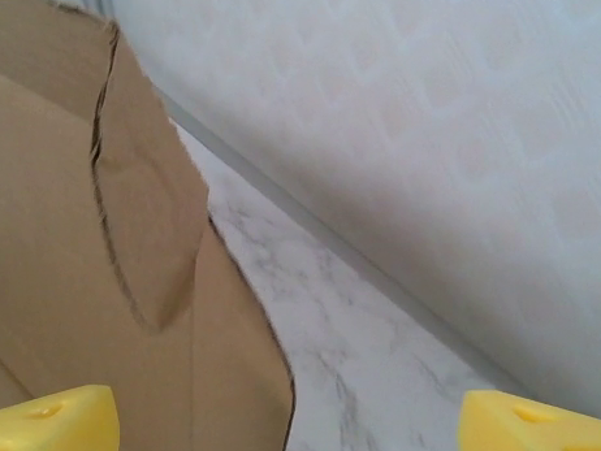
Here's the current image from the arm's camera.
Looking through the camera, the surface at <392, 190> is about 0.373 metres away.
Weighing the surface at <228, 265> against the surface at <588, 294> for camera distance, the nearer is the surface at <228, 265>.
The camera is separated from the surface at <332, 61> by 0.367 metres.
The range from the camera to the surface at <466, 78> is 0.281 metres.
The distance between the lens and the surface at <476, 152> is 0.297 metres.
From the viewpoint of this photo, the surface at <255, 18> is 0.425 metres away.
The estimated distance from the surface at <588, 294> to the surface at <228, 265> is 0.237 metres.
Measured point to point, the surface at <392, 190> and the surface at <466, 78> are 0.110 metres apart.
